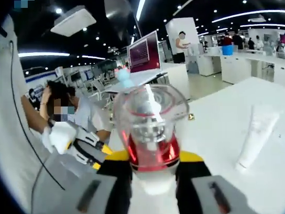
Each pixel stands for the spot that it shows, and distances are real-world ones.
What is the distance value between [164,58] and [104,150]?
5743mm

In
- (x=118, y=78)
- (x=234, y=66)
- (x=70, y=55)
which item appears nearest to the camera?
(x=118, y=78)

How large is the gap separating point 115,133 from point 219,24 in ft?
20.936

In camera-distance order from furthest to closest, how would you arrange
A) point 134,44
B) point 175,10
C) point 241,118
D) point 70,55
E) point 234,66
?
point 70,55
point 175,10
point 234,66
point 134,44
point 241,118

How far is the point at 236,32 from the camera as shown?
2681 millimetres

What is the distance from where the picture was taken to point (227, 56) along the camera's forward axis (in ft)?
5.980

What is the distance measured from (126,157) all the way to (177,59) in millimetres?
5021

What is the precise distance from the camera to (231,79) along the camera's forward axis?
2034 mm

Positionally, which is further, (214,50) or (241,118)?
(214,50)

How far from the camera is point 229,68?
195.9 cm

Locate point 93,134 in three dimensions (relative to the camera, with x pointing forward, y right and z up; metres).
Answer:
(0.269, -0.133, -0.076)

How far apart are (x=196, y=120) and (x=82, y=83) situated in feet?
19.441

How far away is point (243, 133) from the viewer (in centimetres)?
24.7

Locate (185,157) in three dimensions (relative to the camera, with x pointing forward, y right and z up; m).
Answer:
(0.089, 0.039, -0.048)

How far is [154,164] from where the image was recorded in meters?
0.079

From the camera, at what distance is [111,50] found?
5023 mm

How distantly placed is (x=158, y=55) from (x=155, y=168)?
22.68 inches

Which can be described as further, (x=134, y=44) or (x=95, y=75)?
(x=95, y=75)

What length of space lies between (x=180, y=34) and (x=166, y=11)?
1146 mm

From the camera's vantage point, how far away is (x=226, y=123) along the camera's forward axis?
0.324 metres

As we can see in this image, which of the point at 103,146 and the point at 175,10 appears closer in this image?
the point at 103,146

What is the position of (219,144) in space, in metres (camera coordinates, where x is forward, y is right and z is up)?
(0.266, 0.236, -0.122)

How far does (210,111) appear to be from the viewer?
429 mm
